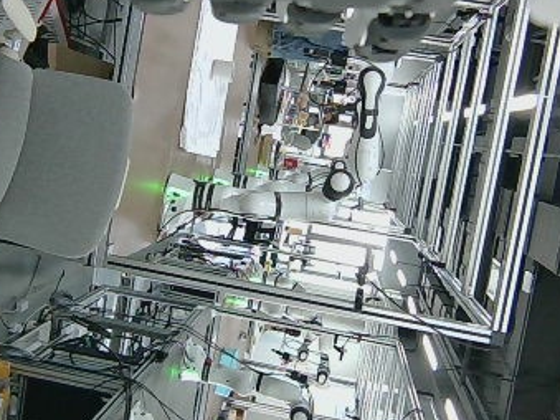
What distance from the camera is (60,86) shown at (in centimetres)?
128.9

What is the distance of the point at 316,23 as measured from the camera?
0.22m

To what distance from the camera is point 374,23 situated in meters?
0.21

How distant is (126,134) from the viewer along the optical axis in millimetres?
1297

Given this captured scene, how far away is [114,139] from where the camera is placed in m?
1.29
